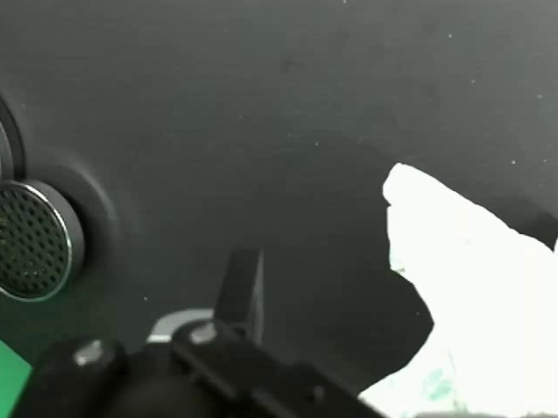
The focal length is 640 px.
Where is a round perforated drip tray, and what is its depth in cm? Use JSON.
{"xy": [23, 224], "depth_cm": 46.8}
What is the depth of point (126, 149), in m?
0.456
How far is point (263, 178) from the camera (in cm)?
42.8
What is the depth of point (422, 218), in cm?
35.9
